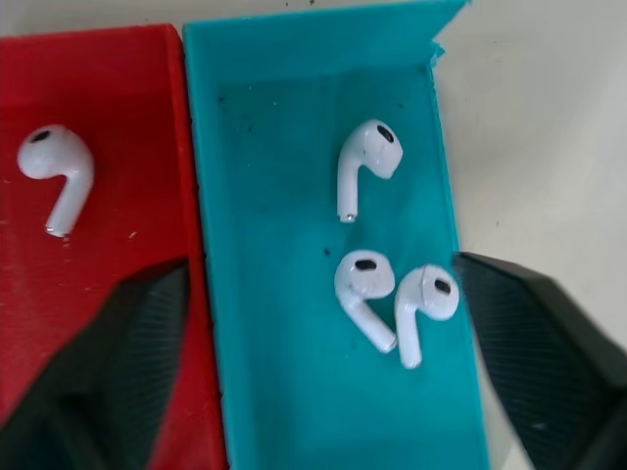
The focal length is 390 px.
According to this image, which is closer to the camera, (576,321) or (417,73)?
(576,321)

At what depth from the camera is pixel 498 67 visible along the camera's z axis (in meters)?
0.157

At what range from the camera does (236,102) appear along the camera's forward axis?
0.464ft

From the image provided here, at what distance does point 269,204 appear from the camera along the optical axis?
143mm

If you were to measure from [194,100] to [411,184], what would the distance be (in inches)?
3.34

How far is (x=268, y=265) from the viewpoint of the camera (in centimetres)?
14.3

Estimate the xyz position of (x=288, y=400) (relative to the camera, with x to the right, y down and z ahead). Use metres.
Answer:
(-0.007, 0.062, 0.143)

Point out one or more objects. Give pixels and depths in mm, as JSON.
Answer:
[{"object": "cyan tray", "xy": [285, 393], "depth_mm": 143}]

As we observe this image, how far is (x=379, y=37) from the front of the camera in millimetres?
126

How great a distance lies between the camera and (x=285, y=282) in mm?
143

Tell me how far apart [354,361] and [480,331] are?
0.064 meters

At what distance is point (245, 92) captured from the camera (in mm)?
142

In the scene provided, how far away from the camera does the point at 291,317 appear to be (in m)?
0.142

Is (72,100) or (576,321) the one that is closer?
(576,321)

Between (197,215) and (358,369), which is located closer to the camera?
(197,215)

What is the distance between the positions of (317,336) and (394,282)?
3.5 centimetres

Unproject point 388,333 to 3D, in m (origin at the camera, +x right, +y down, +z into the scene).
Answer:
(0.029, 0.036, 0.139)

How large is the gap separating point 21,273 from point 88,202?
3.6cm
